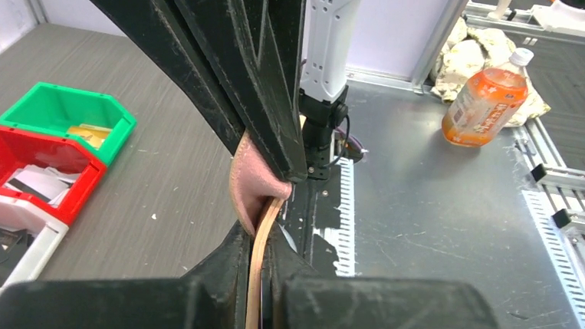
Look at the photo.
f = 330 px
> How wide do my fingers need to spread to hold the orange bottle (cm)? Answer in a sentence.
I'd put it at 10.9 cm.
